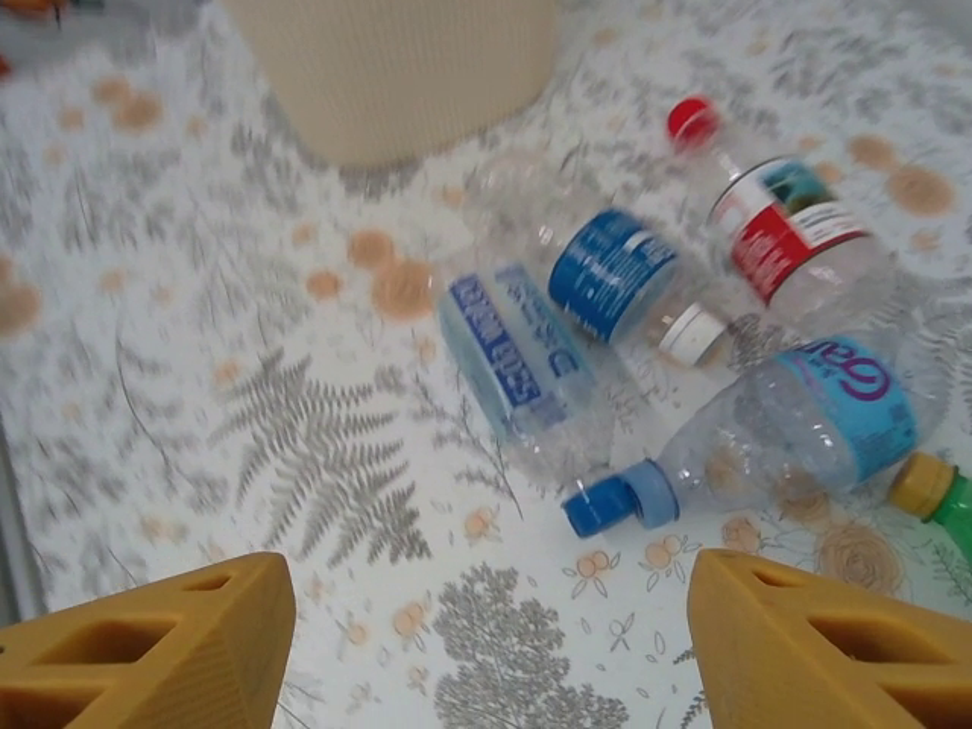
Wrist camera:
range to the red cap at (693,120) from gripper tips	0.368 m
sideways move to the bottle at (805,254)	0.159 m to the right
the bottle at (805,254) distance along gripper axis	0.223 m
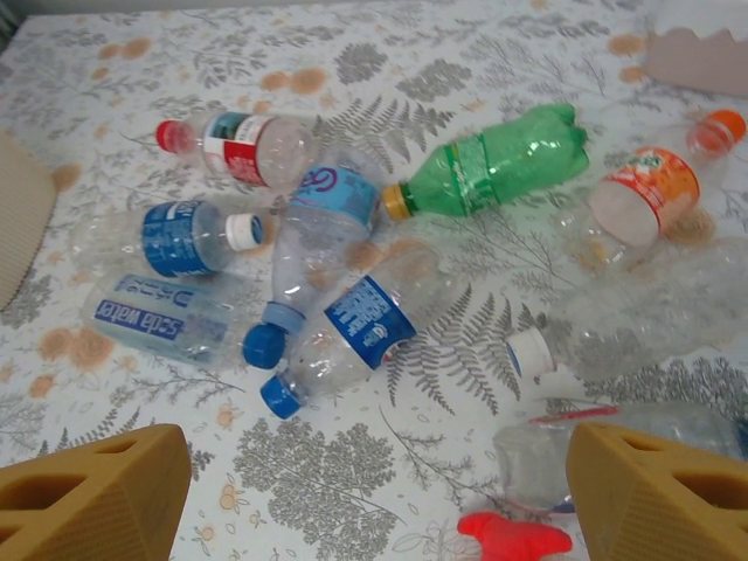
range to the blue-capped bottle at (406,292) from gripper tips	0.220 m
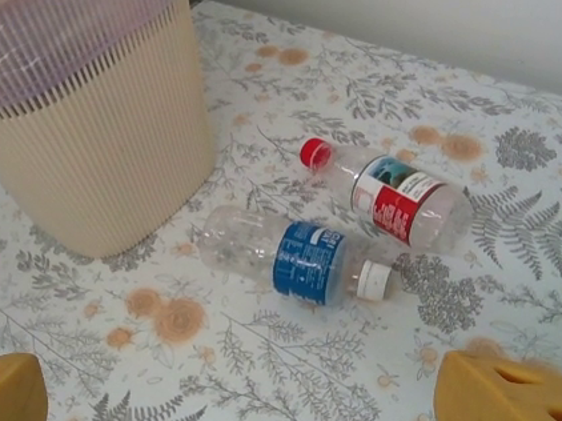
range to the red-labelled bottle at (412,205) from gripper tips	0.370 m
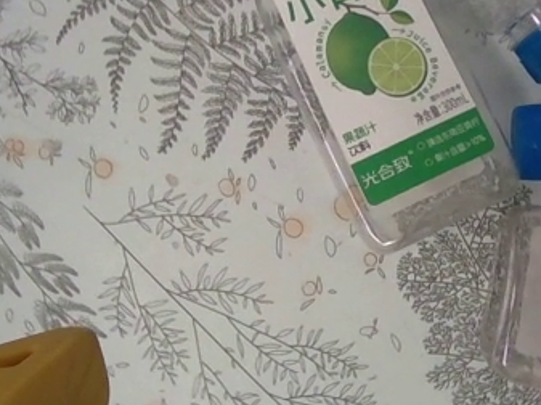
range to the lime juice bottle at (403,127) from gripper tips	0.147 m
